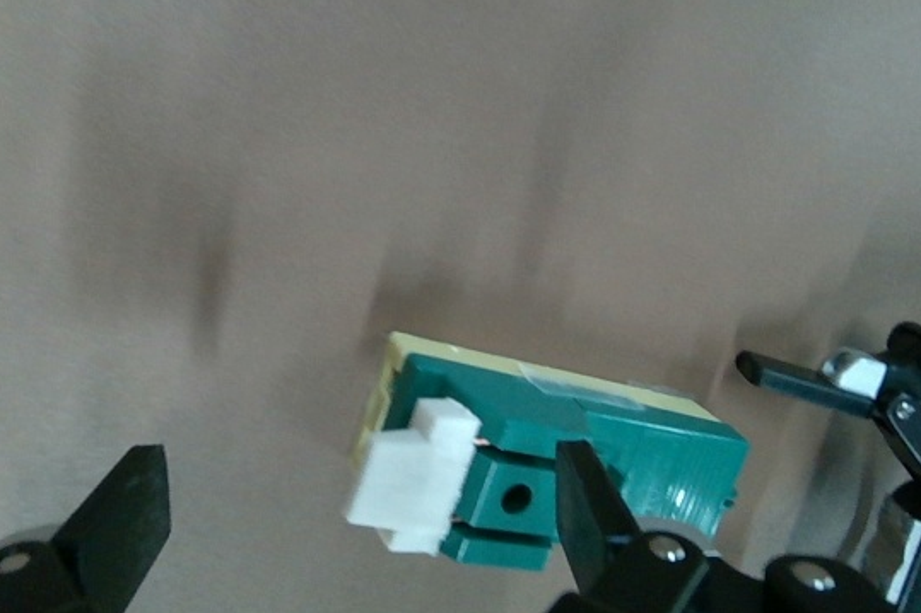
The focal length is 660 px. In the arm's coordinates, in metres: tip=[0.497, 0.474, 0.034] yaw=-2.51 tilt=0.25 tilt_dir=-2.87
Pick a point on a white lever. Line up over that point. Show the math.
White lever: at (414, 477)
Going straight down, the gripper lands at: (362, 454)
Error right in the picture ≈ 0.011 m
Error up in the picture ≈ -0.003 m
Picture right, in the arm's axes = (cos(yaw), sin(yaw)) = (cos(-2.51), sin(-2.51)) = (-0.807, -0.590)
Picture up, in the arm's axes = (-sin(yaw), cos(yaw)) = (0.590, -0.807)
Move = error right × picture right + error up × picture up = 0.011 × (-0.807, -0.590) + (-0.003) × (0.590, -0.807) = (-0.011, -0.004) m
Target = tip + move = (0.497, 0.474) + (-0.011, -0.004) = (0.486, 0.470) m
Length of the move = √((-0.011)² + (-0.004)²) = 0.012 m
Lined up before moving (within 0.02 m)? 0.012 < 0.02, so yes
